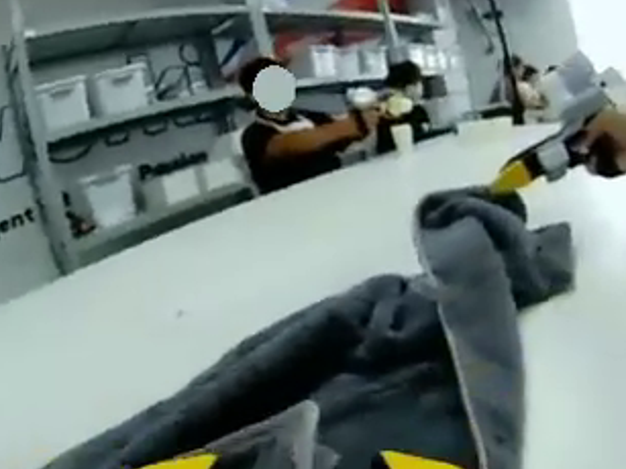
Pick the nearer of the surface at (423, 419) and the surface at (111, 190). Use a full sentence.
Between the surface at (423, 419) and the surface at (111, 190), the one that comes first in depth is the surface at (423, 419).

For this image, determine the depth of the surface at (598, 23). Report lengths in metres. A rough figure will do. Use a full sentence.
Looking through the camera, the surface at (598, 23) is about 4.5 m away.

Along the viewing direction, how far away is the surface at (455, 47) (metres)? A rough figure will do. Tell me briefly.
The depth of the surface at (455, 47) is 4.9 m.

